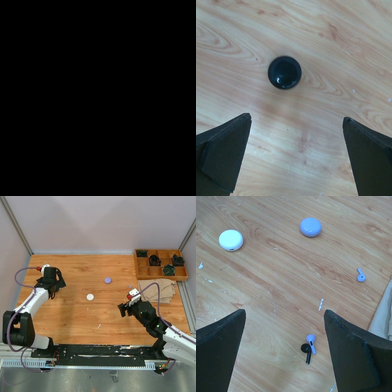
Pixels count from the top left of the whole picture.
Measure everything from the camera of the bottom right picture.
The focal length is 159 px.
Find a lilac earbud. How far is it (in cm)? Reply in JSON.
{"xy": [311, 342], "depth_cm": 26.6}
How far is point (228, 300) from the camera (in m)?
0.297
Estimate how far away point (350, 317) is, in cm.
30.3
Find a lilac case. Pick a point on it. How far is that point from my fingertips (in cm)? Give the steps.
Where the fingertips would meet: at (284, 313), depth ≈ 14.9 cm
Lilac case: at (310, 227), depth ≈ 35.9 cm
Ahead = object depth − fingertip depth = 35.9 − 14.9 = 21.0 cm
Right of the fingertips ≈ 5.0 cm
Down from the fingertips ≈ -16.8 cm
Distance = √(ahead² + right² + down²) = √(21.0² + 5.0² + (-16.8)²) = 27.4 cm
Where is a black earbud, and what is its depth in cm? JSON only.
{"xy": [306, 351], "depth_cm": 26.7}
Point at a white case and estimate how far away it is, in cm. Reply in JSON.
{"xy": [230, 240], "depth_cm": 32.8}
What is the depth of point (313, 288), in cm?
32.1
